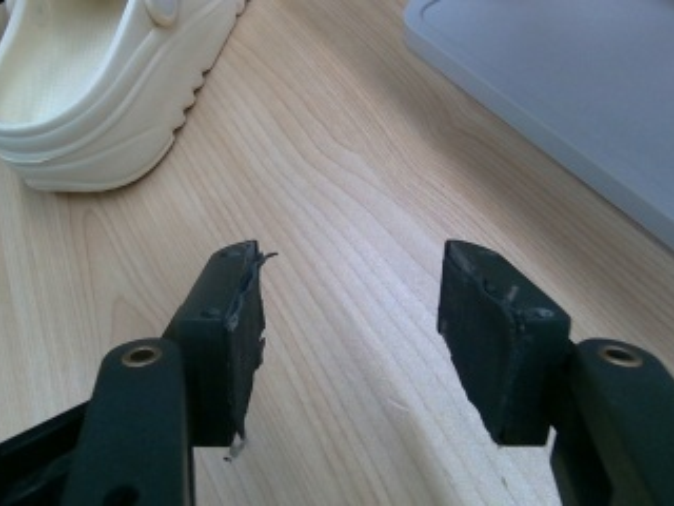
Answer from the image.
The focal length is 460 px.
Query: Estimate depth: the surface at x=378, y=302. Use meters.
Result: About 0.185 m.
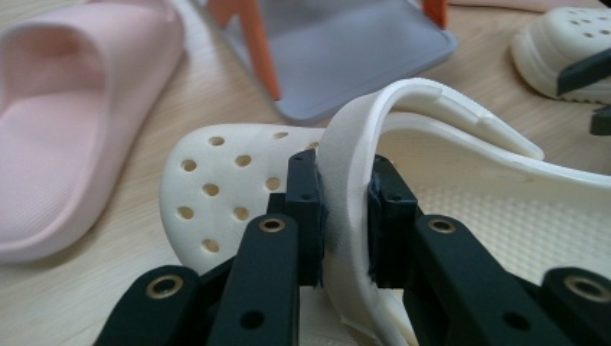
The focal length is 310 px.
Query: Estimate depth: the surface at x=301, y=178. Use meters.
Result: About 0.091 m.
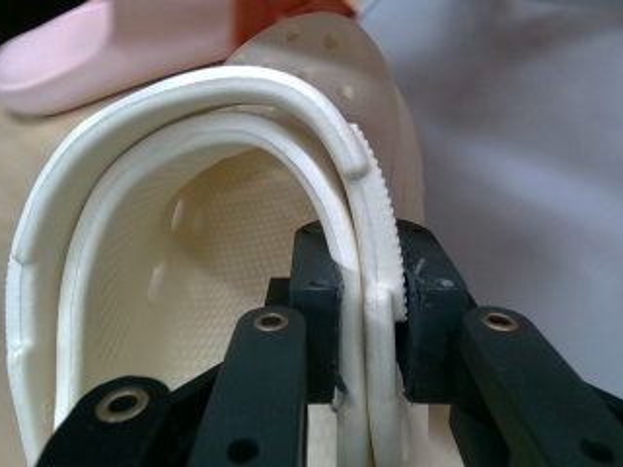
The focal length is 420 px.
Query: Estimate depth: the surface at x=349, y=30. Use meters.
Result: About 0.140 m.
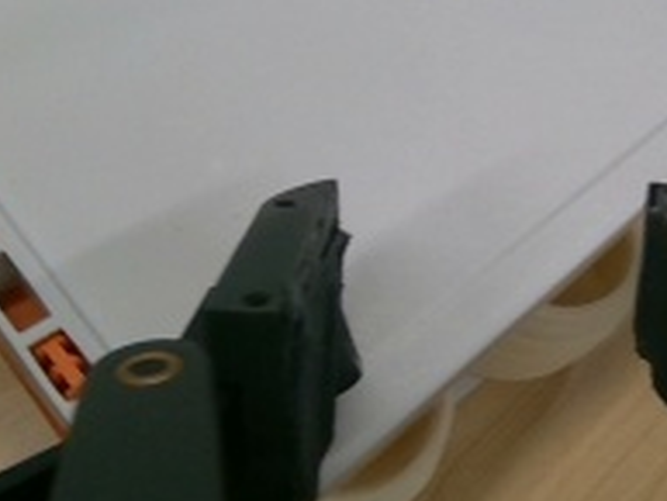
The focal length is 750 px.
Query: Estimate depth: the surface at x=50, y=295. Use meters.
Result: About 0.110 m.
